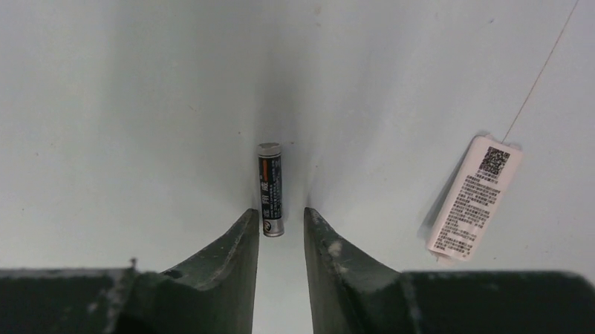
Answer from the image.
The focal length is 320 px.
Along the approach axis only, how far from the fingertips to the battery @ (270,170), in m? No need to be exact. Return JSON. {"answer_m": 0.01}
